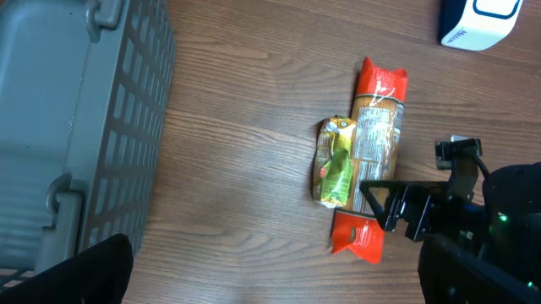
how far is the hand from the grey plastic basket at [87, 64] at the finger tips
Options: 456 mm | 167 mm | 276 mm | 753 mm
167 mm
